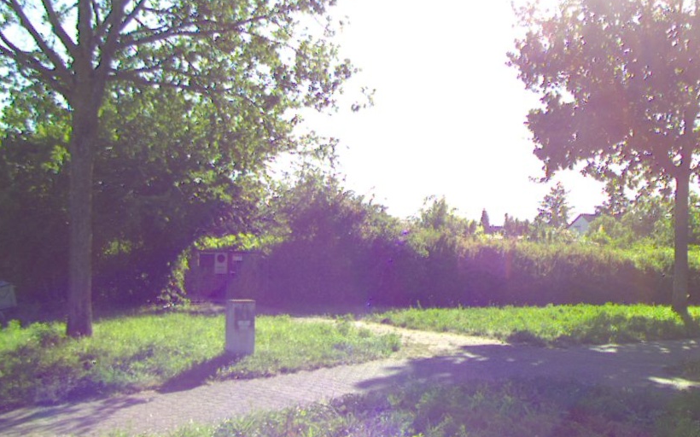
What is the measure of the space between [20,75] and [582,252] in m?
21.4

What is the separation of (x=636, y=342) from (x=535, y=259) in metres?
13.7

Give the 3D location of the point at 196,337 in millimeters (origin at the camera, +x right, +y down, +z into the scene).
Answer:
(-2020, 1525, 11212)

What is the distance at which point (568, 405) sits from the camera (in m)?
7.37

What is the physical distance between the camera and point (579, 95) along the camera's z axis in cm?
1955

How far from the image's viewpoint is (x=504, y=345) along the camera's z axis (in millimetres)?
13031

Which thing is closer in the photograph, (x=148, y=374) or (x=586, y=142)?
(x=148, y=374)

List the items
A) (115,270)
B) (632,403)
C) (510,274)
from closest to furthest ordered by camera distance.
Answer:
(632,403) < (115,270) < (510,274)

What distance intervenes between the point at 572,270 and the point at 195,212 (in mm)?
13441

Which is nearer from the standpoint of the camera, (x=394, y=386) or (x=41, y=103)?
(x=394, y=386)

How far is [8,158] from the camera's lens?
73.3 feet

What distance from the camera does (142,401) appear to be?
827 centimetres

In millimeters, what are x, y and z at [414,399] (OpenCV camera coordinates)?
(597, 1591, 7672)

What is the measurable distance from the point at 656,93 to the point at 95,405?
60.8 feet

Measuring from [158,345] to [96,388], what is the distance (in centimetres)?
196

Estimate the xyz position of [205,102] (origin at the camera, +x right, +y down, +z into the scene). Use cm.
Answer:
(-221, -170, 1323)

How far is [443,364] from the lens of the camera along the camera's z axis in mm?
10529

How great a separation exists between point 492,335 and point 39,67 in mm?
8510

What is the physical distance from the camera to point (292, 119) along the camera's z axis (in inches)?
575

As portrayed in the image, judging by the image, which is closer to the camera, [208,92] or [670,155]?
[208,92]

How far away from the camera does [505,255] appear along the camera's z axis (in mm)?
26938

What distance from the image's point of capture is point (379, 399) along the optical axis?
7.44m

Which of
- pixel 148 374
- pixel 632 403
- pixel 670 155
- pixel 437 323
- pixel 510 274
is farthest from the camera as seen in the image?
pixel 510 274
